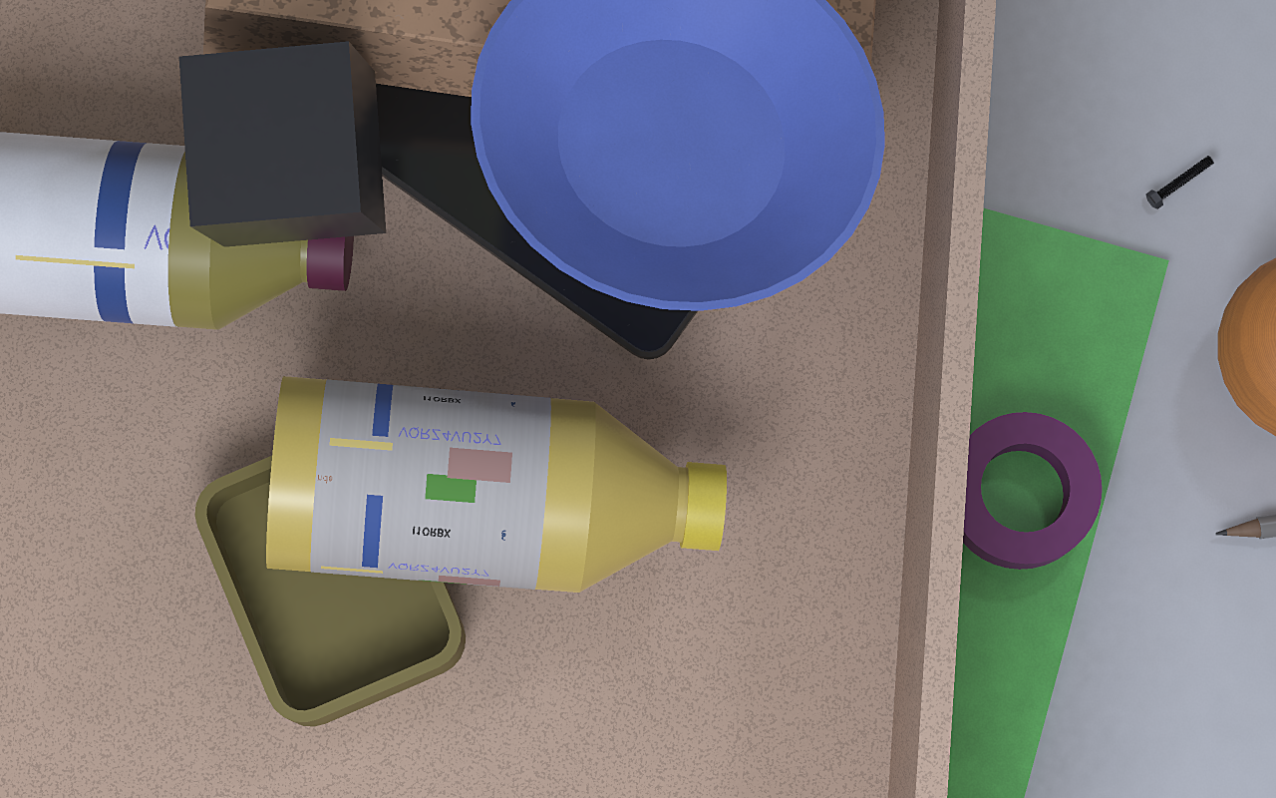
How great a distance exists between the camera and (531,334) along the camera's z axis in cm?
115.1

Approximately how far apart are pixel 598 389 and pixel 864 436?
9.9 centimetres

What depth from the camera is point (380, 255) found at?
115.6 centimetres

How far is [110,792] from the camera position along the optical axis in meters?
1.126

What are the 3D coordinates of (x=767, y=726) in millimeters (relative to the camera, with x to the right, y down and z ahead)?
(46, 118, 1129)

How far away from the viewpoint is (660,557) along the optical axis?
113.9 cm

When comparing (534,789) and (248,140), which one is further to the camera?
(534,789)

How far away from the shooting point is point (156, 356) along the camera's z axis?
1.150 metres

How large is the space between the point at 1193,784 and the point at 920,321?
19.3 centimetres

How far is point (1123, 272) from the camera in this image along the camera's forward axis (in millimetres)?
1158

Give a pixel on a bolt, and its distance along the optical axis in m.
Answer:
(1177,183), 1.161 m

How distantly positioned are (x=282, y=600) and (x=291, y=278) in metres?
0.117

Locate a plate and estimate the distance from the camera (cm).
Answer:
[679,142], 106.9 cm

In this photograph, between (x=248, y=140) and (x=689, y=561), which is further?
(x=689, y=561)

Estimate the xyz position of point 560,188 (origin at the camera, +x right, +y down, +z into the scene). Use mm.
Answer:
(-26, -71, 1054)

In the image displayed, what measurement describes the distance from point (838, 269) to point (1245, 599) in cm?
19.1

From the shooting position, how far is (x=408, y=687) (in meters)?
1.129

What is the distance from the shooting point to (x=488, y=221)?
1150 millimetres
